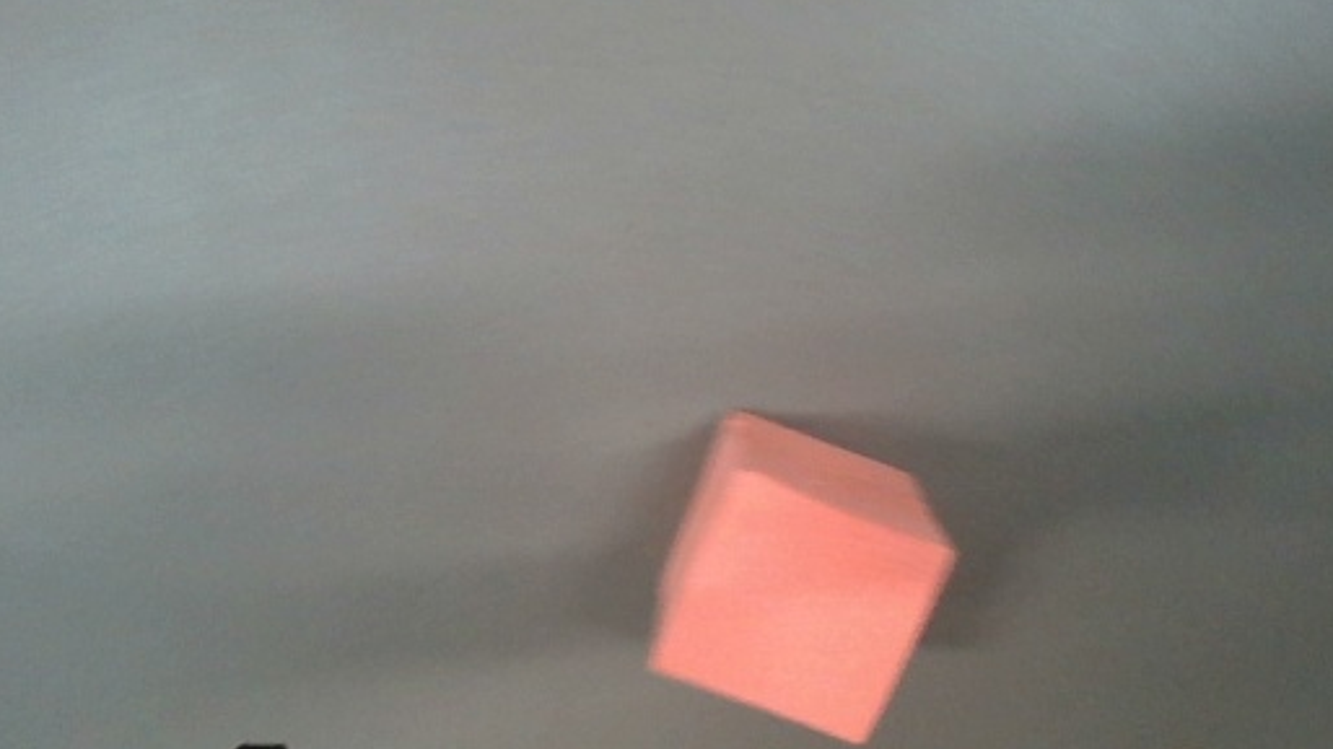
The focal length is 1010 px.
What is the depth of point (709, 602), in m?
0.258
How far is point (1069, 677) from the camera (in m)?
0.319
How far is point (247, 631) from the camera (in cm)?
34.0
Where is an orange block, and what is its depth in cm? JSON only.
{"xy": [813, 561], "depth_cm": 25.3}
